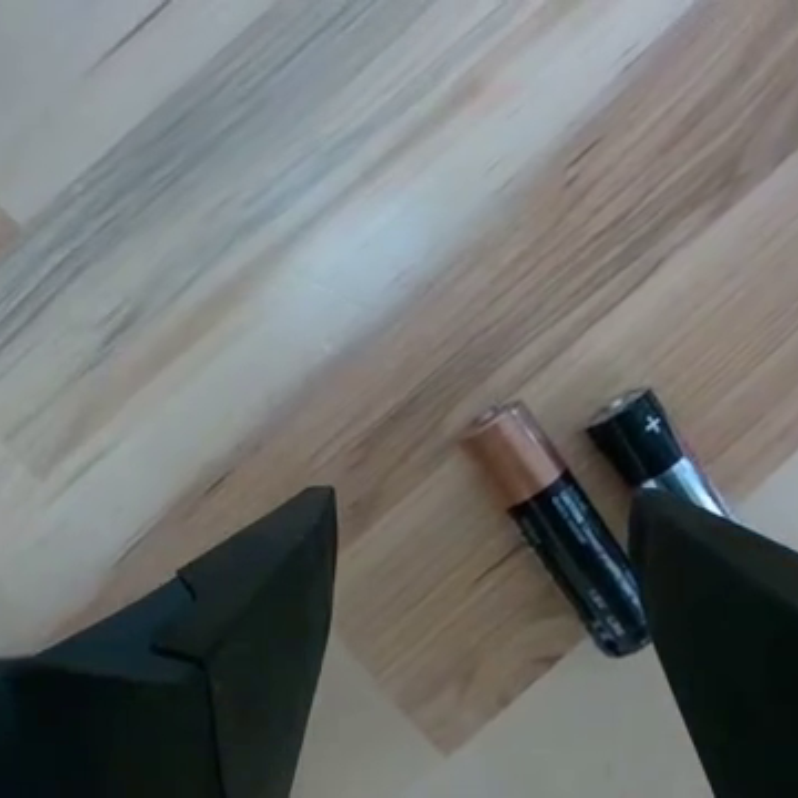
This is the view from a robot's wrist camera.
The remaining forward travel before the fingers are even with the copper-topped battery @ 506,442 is 25 mm.
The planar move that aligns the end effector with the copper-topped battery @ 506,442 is 6 mm to the right and 4 mm up.
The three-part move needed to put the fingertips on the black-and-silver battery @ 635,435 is 29 mm to the right, 6 mm up and 24 mm forward.
